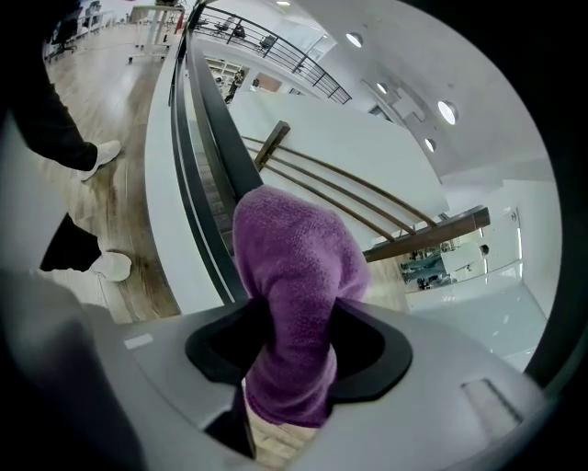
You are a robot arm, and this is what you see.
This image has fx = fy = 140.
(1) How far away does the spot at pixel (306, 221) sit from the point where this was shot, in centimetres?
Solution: Roughly 8.1 cm.
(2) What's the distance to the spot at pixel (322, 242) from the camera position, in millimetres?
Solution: Somewhere near 82 mm.
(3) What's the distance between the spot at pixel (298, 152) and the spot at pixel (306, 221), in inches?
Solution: roughly 76.1 in
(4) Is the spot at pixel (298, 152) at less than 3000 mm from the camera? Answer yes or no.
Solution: yes
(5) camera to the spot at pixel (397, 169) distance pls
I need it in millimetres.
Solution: I'd say 1046 mm.
